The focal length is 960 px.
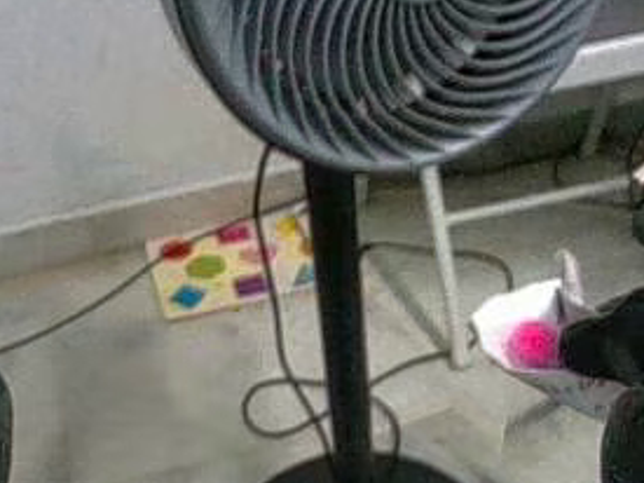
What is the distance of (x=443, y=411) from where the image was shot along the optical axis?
3.632 feet

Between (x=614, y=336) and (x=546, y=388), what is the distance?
6.5 cm

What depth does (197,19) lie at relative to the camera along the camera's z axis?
1.599ft

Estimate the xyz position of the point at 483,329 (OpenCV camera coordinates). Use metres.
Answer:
(0.062, 0.035, 0.375)

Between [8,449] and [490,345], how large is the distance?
28.4cm

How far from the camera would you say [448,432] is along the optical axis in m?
1.08

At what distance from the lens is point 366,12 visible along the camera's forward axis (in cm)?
51.5

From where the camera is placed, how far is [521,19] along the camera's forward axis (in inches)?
21.79

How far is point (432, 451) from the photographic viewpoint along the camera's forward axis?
1061 millimetres

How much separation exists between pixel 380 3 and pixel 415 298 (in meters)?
0.78

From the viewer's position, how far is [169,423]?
112.2 centimetres

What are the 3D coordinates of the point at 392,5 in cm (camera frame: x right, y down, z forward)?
(3.5, -12.1, 51.8)

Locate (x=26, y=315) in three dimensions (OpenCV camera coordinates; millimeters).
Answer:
(-408, 103, 1290)

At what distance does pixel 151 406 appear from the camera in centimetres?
114.5

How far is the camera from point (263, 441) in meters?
1.09
